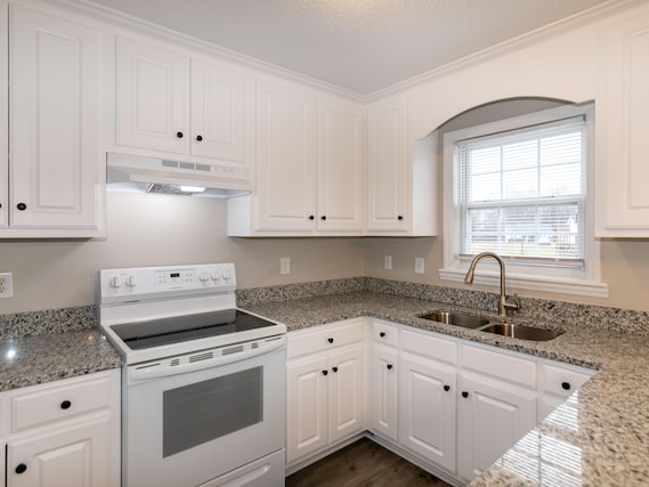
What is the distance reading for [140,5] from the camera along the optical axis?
5.53ft

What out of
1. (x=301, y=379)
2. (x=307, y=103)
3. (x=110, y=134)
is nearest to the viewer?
(x=110, y=134)

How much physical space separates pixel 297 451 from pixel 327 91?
2.27 m

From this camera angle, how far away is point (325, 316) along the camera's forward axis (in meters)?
2.29

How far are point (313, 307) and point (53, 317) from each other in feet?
4.75

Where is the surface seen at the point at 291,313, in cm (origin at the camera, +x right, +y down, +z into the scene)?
(-21, 43, 236)

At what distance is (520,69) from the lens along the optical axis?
2.09m

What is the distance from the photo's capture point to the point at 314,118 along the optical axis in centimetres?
259

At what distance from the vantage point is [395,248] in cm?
310

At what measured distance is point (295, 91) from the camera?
2487 mm

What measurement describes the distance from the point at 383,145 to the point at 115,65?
5.70 feet

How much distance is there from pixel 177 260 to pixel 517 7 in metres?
2.16

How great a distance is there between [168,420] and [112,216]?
44.1 inches

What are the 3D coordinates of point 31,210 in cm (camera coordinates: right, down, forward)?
(-123, -14, 157)

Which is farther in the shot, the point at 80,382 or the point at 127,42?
the point at 127,42

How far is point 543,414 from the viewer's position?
1.73 m

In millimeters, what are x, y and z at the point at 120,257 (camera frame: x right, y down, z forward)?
(-1125, 75, 2074)

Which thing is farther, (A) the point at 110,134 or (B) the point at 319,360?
(B) the point at 319,360

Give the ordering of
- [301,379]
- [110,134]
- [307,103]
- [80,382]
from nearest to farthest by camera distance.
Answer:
[80,382], [110,134], [301,379], [307,103]

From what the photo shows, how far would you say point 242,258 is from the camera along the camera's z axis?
258 cm

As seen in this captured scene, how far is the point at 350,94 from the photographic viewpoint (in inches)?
109

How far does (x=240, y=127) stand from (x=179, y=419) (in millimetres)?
1548

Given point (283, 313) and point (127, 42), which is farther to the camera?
point (283, 313)
